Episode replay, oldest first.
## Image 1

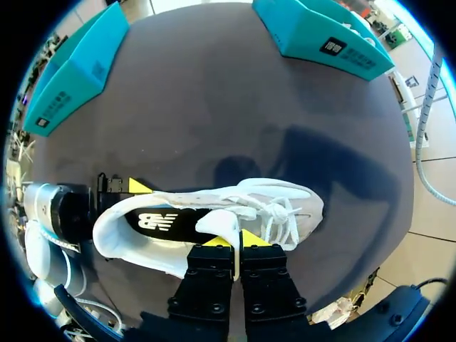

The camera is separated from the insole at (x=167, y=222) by 17 centimetres.
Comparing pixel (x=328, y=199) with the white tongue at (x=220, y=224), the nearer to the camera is the white tongue at (x=220, y=224).
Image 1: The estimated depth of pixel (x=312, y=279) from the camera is 23 centimetres.
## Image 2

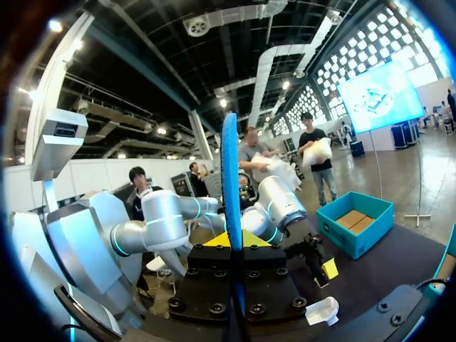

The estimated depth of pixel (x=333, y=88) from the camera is 484 centimetres.
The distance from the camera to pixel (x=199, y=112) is 549 centimetres.
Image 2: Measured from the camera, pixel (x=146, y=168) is 378 centimetres away.
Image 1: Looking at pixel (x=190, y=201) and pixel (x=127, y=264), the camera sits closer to pixel (x=190, y=201).
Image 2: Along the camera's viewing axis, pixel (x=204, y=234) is 344 centimetres out.
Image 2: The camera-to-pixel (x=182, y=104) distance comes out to 441 centimetres.
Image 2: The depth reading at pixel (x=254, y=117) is 684 centimetres.
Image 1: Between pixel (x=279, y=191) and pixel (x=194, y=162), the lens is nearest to pixel (x=279, y=191).
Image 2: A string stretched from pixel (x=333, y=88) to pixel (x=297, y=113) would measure 234 centimetres.
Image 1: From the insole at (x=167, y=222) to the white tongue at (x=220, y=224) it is 10 centimetres.
